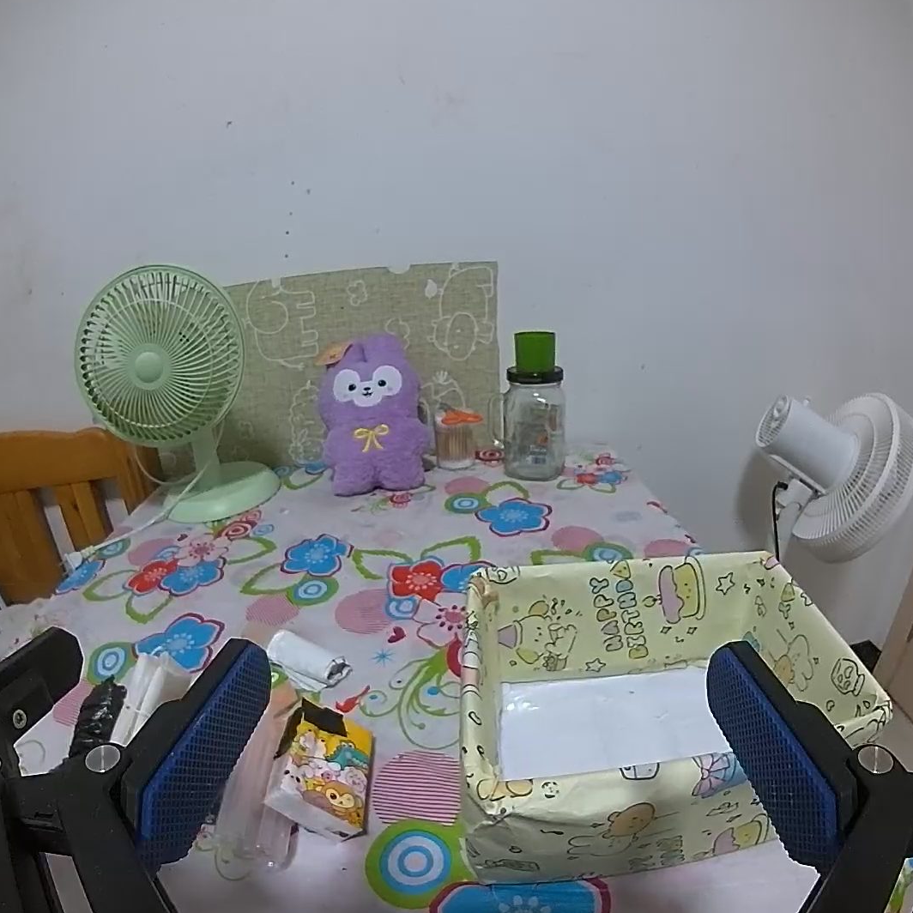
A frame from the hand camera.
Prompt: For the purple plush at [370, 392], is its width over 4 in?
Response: Yes.

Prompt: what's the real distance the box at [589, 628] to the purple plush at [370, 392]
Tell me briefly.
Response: About 18.1 in.

